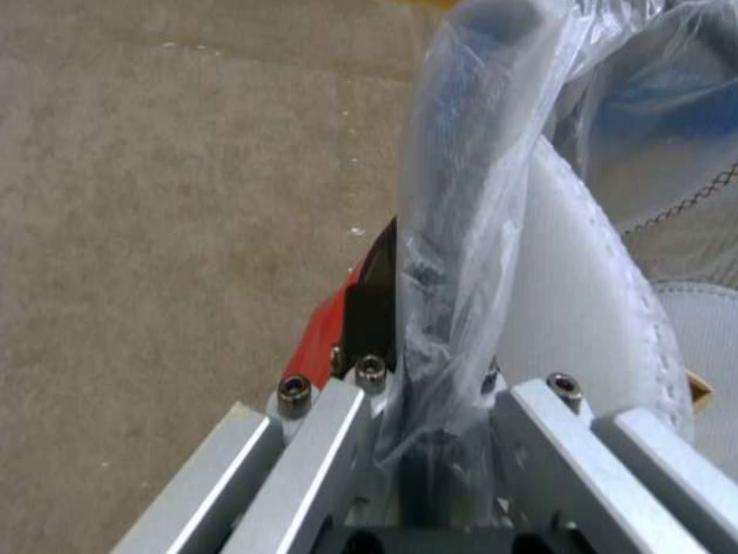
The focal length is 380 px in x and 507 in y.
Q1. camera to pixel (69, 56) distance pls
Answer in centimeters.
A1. 67.9

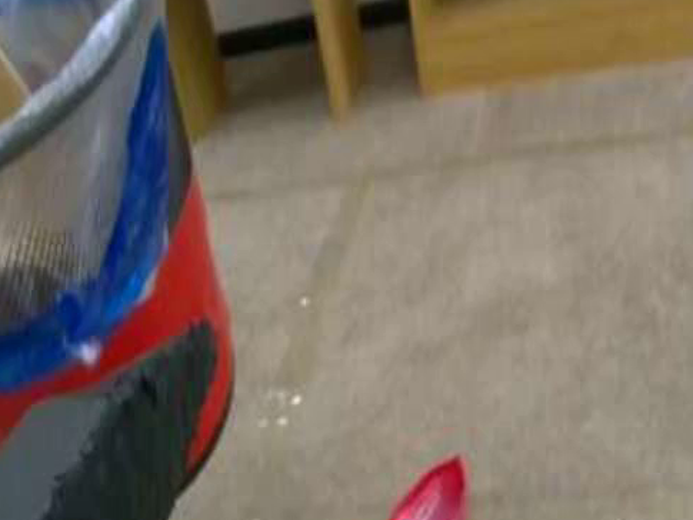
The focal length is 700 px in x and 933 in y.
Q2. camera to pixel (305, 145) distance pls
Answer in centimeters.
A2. 131.1

